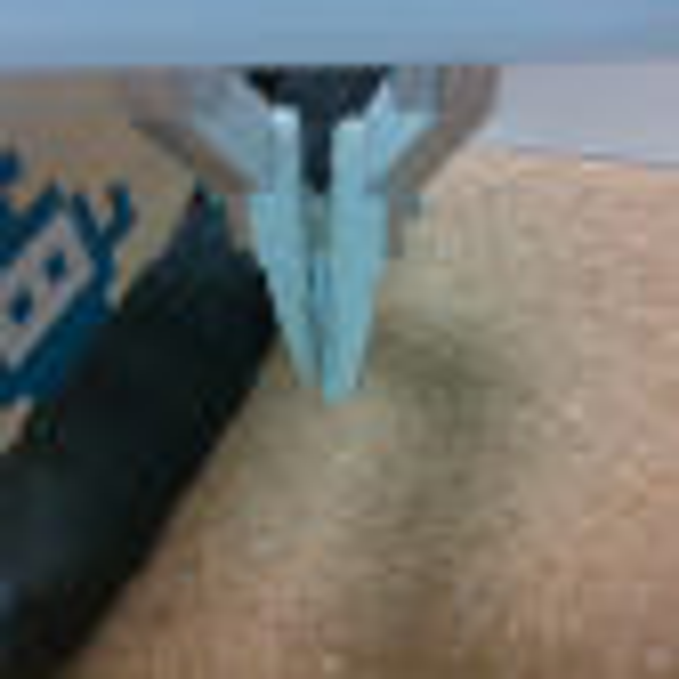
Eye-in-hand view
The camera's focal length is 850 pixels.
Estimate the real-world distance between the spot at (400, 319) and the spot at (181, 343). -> 100 millimetres
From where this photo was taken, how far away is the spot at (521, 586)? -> 286 millimetres
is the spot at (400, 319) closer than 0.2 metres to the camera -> No
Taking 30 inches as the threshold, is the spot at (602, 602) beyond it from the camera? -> No
